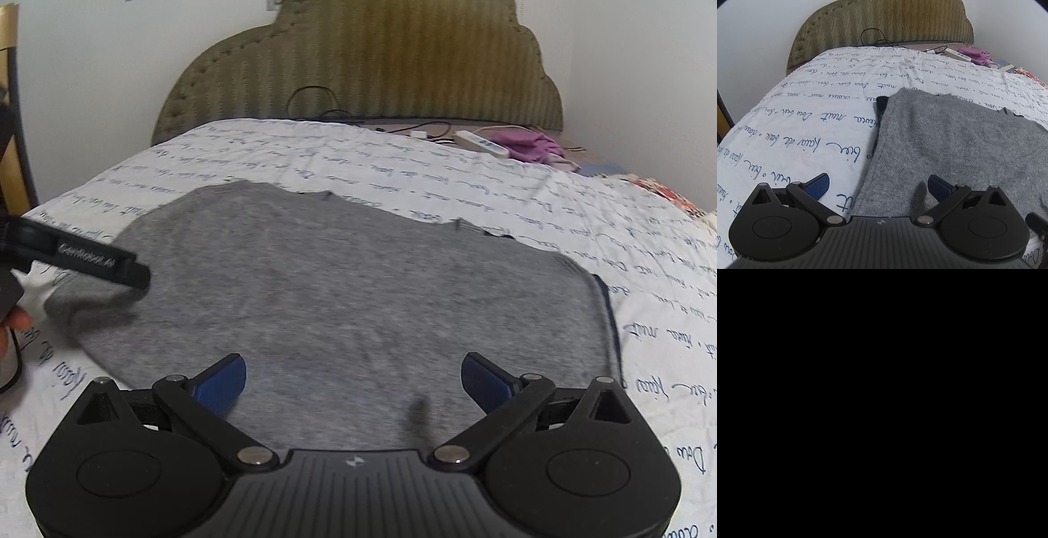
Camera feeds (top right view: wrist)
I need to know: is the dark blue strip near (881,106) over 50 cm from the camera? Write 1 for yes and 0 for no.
0
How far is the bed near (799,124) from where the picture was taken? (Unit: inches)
9.4 in
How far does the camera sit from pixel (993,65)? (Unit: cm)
67.4 cm
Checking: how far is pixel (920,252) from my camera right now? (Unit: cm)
4.3 cm
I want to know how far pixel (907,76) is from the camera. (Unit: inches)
14.9 in
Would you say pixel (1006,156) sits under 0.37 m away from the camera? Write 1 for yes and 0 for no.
1
